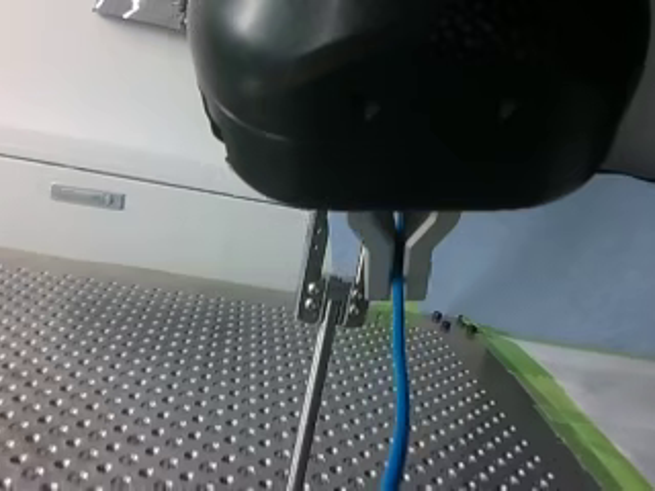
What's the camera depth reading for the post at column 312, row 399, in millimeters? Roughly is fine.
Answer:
roughly 276 mm
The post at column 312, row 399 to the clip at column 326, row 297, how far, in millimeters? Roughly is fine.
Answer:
roughly 49 mm
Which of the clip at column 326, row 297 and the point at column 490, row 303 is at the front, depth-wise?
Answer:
the clip at column 326, row 297
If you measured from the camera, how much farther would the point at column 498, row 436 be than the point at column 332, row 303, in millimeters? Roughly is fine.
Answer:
roughly 159 mm
